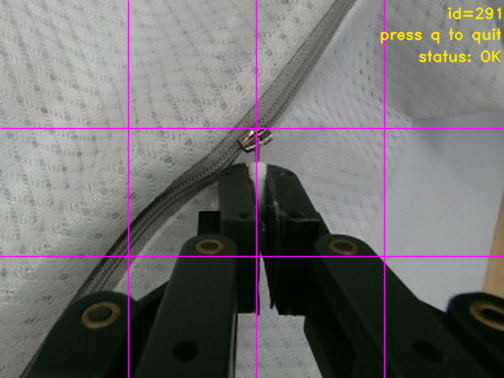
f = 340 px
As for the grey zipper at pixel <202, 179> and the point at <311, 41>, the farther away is the point at <311, 41>.
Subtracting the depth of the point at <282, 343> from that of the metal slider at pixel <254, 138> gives -1 inch.
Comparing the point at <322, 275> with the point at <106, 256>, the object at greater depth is the point at <106, 256>.
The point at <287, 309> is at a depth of 3 inches.
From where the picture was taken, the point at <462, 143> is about 8 inches away.
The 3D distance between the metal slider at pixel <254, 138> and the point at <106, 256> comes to 2 inches.
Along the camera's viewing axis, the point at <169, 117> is 4 inches out.
